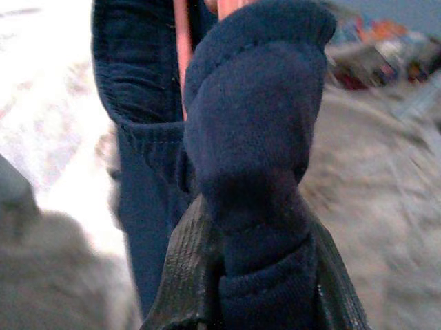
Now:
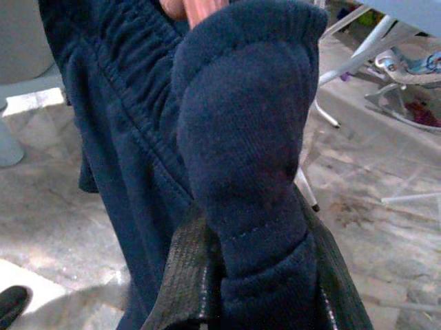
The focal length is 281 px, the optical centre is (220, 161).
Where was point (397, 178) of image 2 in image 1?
[348, 150]
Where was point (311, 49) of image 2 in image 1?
on the gripper
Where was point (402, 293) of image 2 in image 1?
[383, 264]
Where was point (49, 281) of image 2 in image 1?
out of view
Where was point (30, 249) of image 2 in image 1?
out of view
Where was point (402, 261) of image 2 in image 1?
[374, 232]
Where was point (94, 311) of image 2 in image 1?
out of view
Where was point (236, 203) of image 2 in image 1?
moved
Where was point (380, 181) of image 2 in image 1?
[334, 158]
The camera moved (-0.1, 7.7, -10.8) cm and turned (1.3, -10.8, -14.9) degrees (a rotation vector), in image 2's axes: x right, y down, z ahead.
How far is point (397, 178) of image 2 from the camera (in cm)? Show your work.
Same point in image 1: (348, 150)
Lens distortion: small
Without the rotation = (348, 150) rotated by (-1.3, 10.8, 14.9) degrees = (416, 200)
Disparity in y = 200 - 178 = 22 px
Pixels from centre = 200 - 161 = 39 px
Depth = (focal length · move down - pixels from centre · move ahead) / disparity = (281 · 7.7 - 39 · (-10.8)) / 22 = (2163.7 - (-421.2)) / 22 = 2584.9 / 22 = 117.5 cm
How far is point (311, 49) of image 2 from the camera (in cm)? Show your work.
Same point in image 1: it moves with the camera, so can't triangulate
Depth ≈ 6.8 cm
